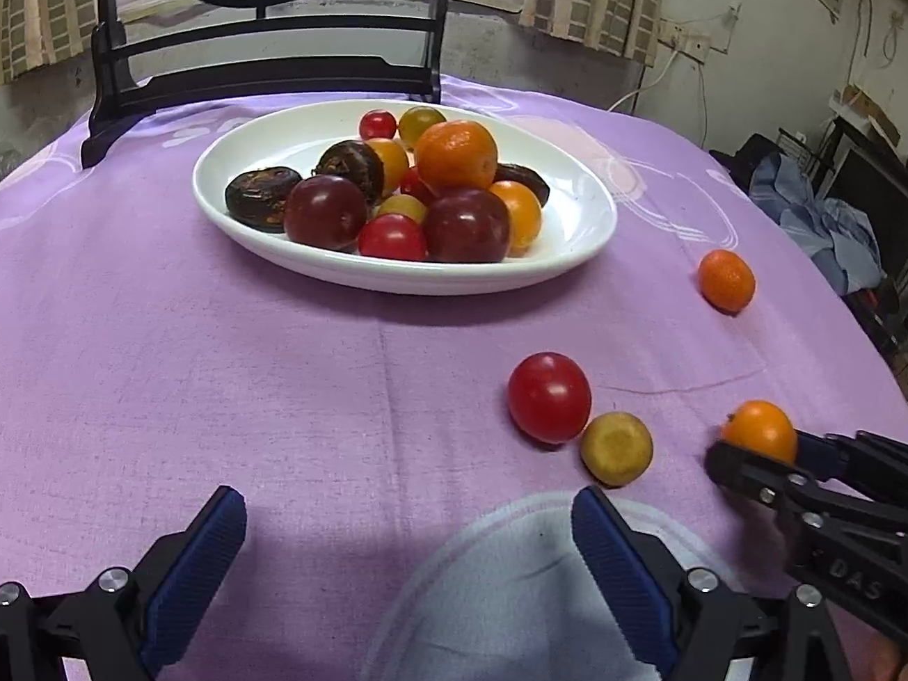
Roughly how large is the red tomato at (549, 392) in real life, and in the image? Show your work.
Actual span ≈ 3.2 cm
Edges: (549, 353), (549, 444)
Span in pixels = 444 - 353 = 91 px
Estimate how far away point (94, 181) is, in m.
0.256
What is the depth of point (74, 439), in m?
0.127
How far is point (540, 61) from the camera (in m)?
0.812
